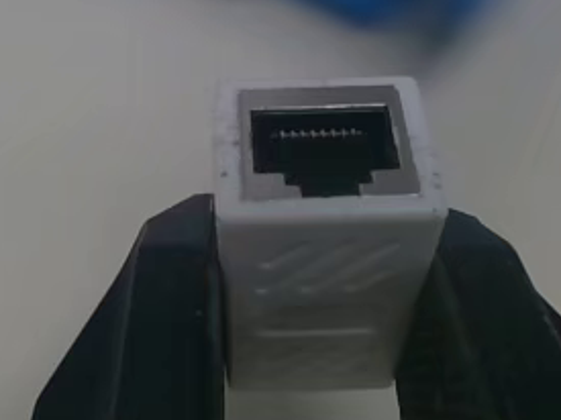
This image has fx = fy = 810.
The nearer to the camera, of pixel x=256, y=7 and pixel x=515, y=329, is pixel x=515, y=329.
The nearer to the camera, of pixel x=251, y=363 and pixel x=500, y=414, is pixel x=500, y=414.
The scene depth at the white coupler at pixel x=325, y=215 is 7.3cm.
The z-distance from the camera to pixel x=266, y=370 is 9.1cm.
